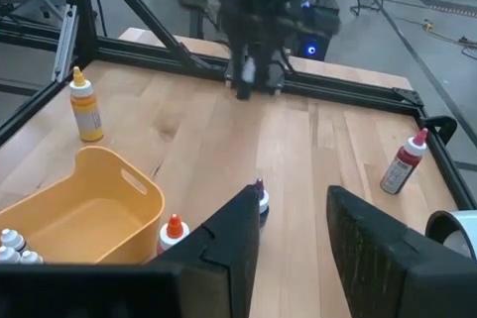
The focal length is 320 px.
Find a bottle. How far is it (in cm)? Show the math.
Location: (412, 151)
Edge pixels: (385, 191), (427, 129)
Apparent size = sqrt((427 - 385)**2 + (191 - 129)**2) = 75 px
True size ~ 11.8 cm
Distance from the camera = focal length * true size / apparent size = 320 * 11.8 / 75 = 50.3 cm
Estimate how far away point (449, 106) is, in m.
2.635
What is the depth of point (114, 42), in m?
0.707
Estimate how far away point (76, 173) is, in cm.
38.4
